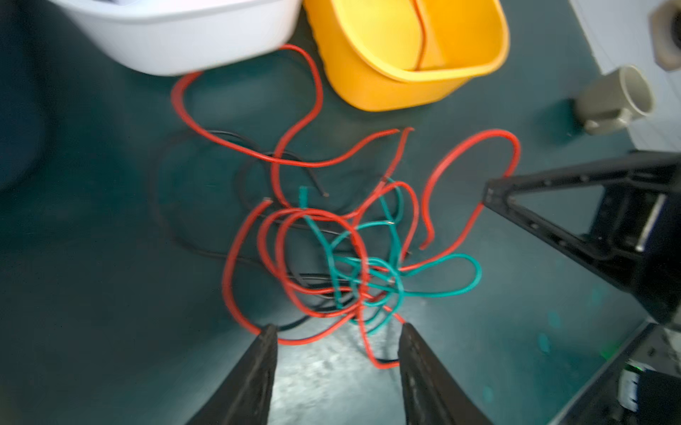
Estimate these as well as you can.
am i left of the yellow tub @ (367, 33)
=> Yes
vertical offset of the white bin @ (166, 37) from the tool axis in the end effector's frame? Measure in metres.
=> Up 0.107 m
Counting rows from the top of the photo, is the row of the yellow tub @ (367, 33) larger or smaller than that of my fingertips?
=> Smaller
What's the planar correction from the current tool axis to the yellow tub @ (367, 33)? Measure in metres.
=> Right 0.036 m; up 0.125 m
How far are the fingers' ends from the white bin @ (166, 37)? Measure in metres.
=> Around 0.174 m
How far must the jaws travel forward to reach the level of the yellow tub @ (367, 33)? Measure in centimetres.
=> Around 22.5 cm
